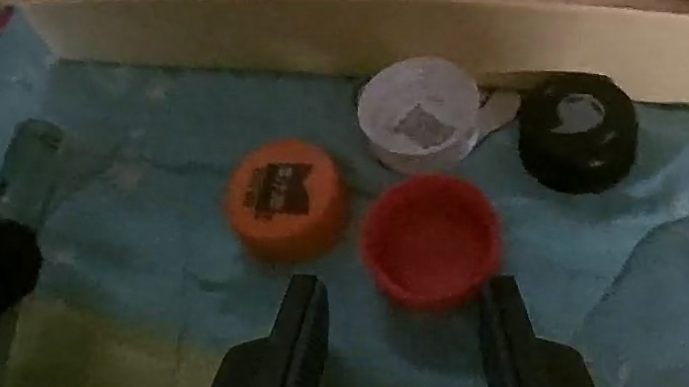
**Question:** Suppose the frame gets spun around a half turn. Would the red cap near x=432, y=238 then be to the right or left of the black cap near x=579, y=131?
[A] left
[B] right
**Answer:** B

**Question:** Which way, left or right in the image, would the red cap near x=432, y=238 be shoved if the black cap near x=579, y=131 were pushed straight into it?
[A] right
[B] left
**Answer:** B

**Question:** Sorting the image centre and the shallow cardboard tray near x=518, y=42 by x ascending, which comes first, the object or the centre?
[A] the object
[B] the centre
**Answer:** B

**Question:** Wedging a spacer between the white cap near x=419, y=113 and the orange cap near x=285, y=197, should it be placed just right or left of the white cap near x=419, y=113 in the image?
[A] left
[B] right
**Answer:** A

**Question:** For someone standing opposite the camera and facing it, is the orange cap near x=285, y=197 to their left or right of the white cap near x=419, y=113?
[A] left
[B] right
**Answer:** B

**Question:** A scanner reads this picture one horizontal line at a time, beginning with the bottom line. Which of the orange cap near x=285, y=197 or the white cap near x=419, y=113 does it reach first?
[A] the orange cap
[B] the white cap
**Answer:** A

